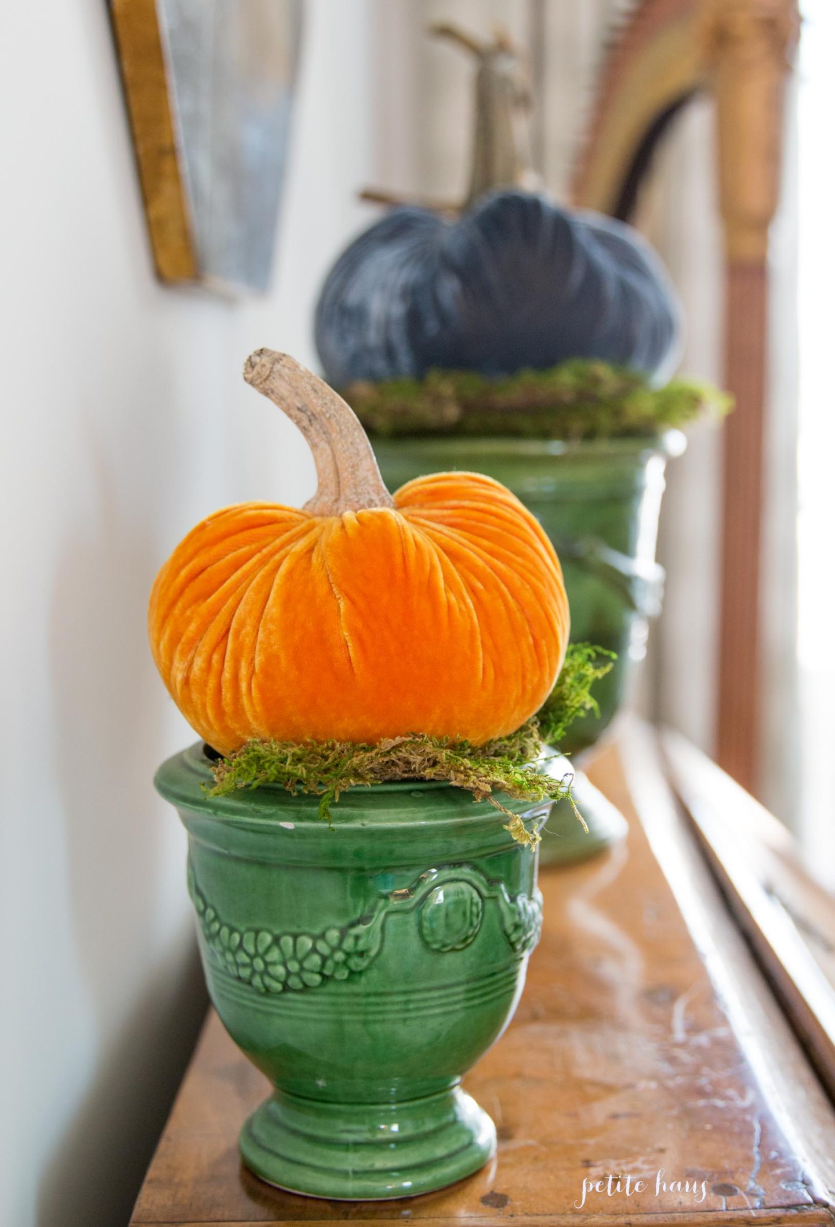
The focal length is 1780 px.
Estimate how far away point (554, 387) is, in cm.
100.6
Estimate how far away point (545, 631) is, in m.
0.68
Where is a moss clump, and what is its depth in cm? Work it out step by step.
Location: (429, 753)
Opposite edges: (209, 794), (595, 709)
Span in pixels = √((595 - 209)² + (794 - 709)²) = 395 px
Actual span ≈ 14.4 cm
Distance from the camera = focal length · actual span / span in pixels = 1780 · 14.4 / 395 = 64.9 cm
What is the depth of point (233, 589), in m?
0.66
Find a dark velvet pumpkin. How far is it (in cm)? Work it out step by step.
Location: (493, 295)
Opposite edges: (319, 302), (670, 285)
Span in pixels = √((670 - 319)² + (302 - 285)²) = 351 px
Actual span ≈ 20.4 cm
Distance from the camera = focal length · actual span / span in pixels = 1780 · 20.4 / 351 = 103.5 cm
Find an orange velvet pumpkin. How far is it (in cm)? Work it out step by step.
Location: (359, 600)
Opposite edges: (153, 593), (565, 604)
Span in pixels = √((565 - 153)² + (604 - 593)²) = 412 px
Actual span ≈ 15.3 cm
Distance from the camera = focal length · actual span / span in pixels = 1780 · 15.3 / 412 = 66.1 cm
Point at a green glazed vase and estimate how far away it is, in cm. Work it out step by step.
Location: (360, 969)
Opposite edges: (309, 796), (401, 1194)
Span in pixels = √((401 - 309)² + (1194 - 796)²) = 408 px
Actual span ≈ 15.4 cm
Distance from the camera = focal length · actual span / span in pixels = 1780 · 15.4 / 408 = 67.2 cm
